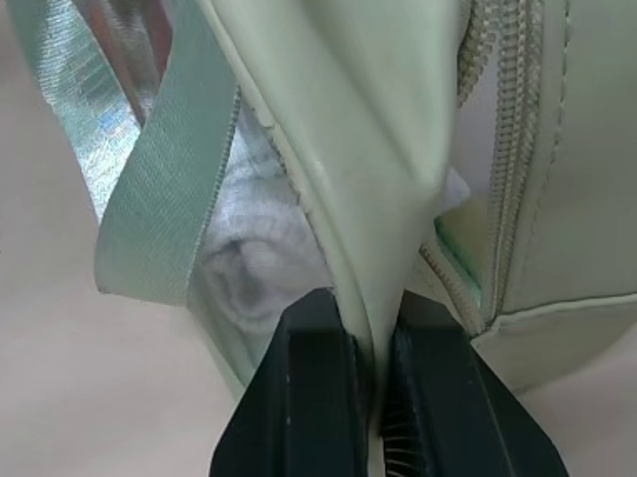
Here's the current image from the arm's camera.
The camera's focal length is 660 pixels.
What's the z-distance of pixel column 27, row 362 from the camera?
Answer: 0.207 m
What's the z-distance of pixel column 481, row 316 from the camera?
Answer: 0.119 m
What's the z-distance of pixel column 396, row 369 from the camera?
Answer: 0.075 m
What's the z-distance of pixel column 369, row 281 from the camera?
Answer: 0.077 m
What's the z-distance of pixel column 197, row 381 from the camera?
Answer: 0.203 m
